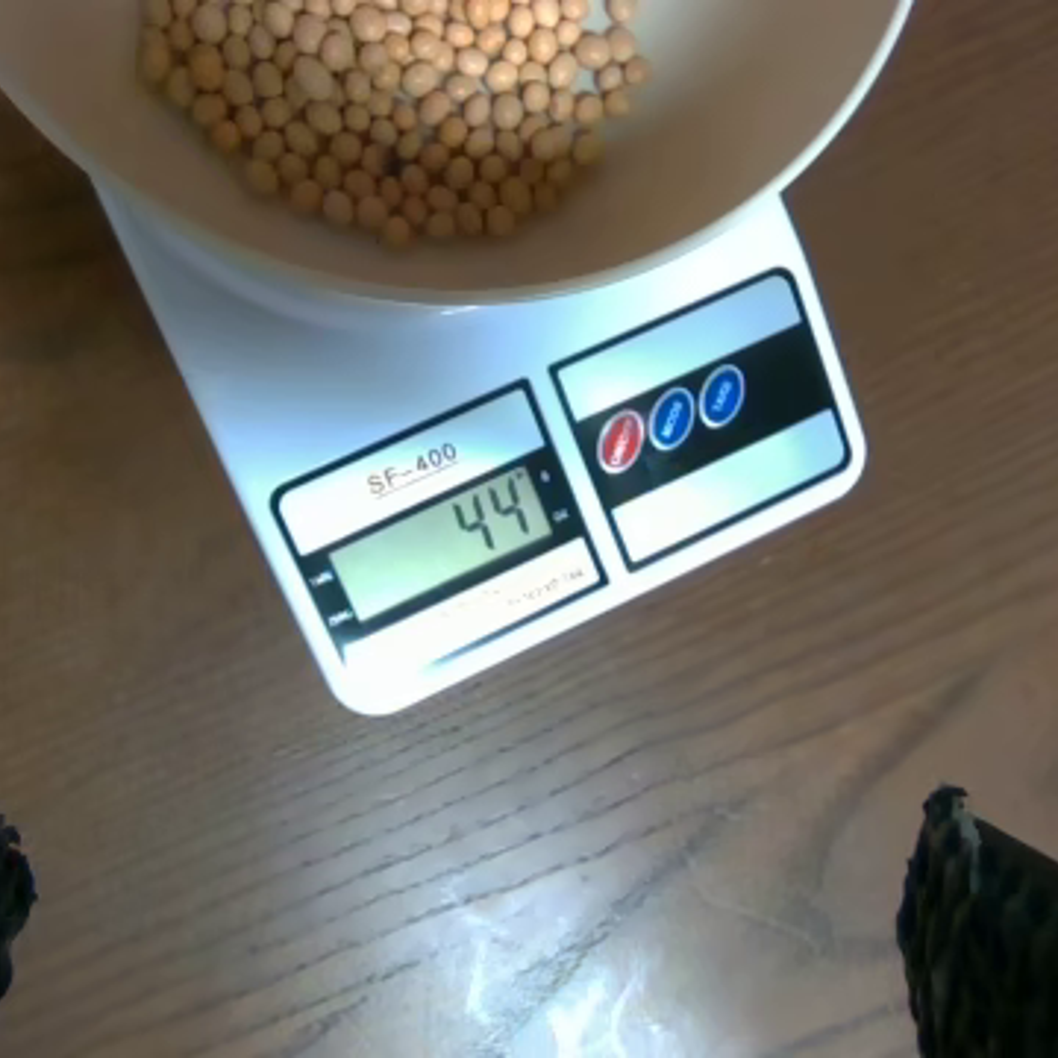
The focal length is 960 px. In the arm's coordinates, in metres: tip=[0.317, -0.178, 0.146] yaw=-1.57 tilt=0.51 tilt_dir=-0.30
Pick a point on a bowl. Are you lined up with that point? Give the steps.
Bowl: at (759, 177)
Where the gripper would land: (376, 683)
Error right in the picture ≈ 0.056 m
Error up in the picture ≈ 0.094 m
Picture right, in the arm's axes = (cos(yaw), sin(yaw)) = (cos(-1.57), sin(-1.57)) = (0.001, -1.000)
Picture up, in the arm's axes = (-sin(yaw), cos(yaw)) = (1.000, 0.001)
Move = error right · picture right + error up · picture up = 0.056 · (0.001, -1.000) + 0.094 · (1.000, 0.001) = (0.094, -0.056) m
Target = tip + move = (0.317, -0.178) + (0.094, -0.056) = (0.411, -0.234) m
Length of the move = √(0.094² + (-0.056)²) = 0.109 m
Lined up (within 0.02 m)? 0.109 ≥ 0.02, so no
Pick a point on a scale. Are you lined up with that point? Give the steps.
Scale: at (495, 589)
Where the gripper would land: (376, 683)
Error right in the picture ≈ 0.029 m
Error up in the picture ≈ 0.023 m
Picture right, in the arm's axes = (cos(yaw), sin(yaw)) = (cos(-1.57), sin(-1.57)) = (0.001, -1.000)
Picture up, in the arm's axes = (-sin(yaw), cos(yaw)) = (1.000, 0.001)
Move = error right · picture right + error up · picture up = 0.029 · (0.001, -1.000) + 0.023 · (1.000, 0.001) = (0.023, -0.029) m
Target = tip + move = (0.317, -0.178) + (0.023, -0.029) = (0.340, -0.207) m
Length of the move = √(0.023² + (-0.029)²) = 0.037 m
Lined up (within 0.02 m)? 0.037 ≥ 0.02, so no
